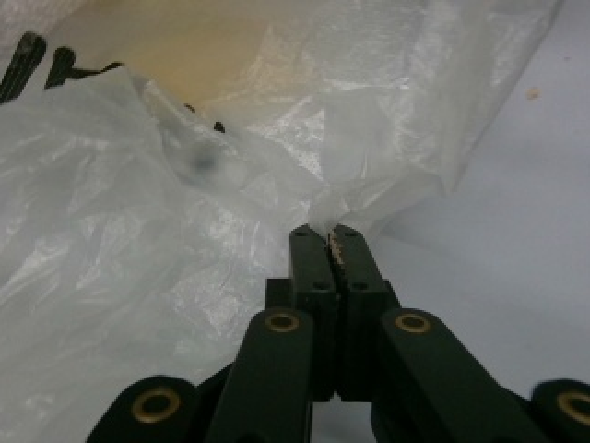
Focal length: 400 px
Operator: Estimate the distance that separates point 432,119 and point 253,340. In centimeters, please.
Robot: 13.4 cm.
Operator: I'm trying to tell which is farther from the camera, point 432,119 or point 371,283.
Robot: Point 432,119.
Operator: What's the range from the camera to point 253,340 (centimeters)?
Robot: 6.9 cm.
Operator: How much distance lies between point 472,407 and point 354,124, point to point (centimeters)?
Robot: 13.6 cm.
